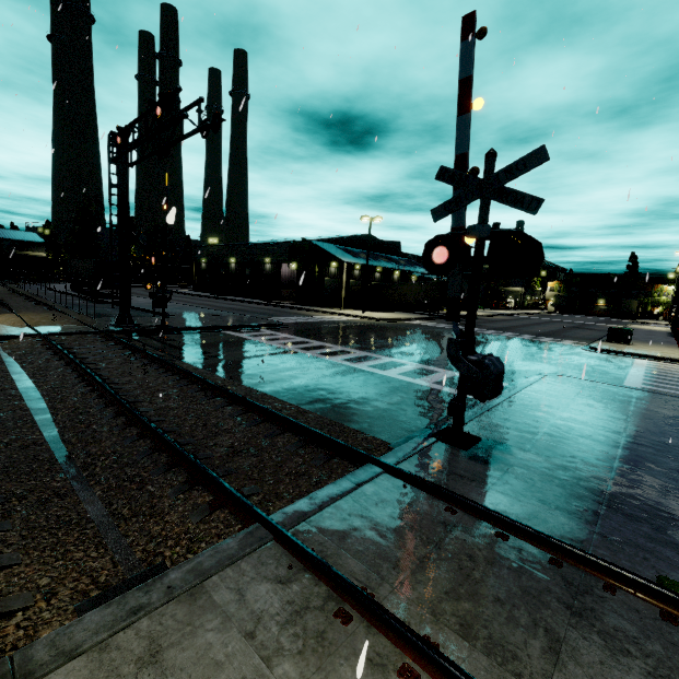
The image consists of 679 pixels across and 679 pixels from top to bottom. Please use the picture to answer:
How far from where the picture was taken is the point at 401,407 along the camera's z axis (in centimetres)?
914

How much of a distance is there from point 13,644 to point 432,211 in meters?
7.44

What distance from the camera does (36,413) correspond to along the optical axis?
7.15 m

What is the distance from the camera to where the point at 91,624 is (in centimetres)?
271

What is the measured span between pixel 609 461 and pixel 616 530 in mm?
2324

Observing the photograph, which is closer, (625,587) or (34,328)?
(625,587)

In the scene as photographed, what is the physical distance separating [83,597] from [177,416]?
4270mm

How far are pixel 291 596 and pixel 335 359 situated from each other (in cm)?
1148

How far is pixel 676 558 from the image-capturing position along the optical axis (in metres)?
3.96

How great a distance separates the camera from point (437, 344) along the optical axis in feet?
66.8

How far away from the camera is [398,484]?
198 inches

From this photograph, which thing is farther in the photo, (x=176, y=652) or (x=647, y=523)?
(x=647, y=523)

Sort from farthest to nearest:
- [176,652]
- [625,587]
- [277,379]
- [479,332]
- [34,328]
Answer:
[479,332], [34,328], [277,379], [625,587], [176,652]

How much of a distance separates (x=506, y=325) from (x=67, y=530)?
132 ft

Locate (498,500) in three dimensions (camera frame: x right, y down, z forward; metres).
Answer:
(2.17, 2.20, 4.82)

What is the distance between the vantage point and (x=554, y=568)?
12.1ft

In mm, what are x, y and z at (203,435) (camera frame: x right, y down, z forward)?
(-2490, 1767, 6413)

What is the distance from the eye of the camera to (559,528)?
14.2 ft

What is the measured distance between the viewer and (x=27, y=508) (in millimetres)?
4237

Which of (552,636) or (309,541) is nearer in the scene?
(552,636)

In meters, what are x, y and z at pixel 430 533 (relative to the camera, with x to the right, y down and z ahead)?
(1.05, 2.23, 4.07)

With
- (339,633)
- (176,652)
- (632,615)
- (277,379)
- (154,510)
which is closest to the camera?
(176,652)

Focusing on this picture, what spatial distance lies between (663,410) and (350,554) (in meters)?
10.5
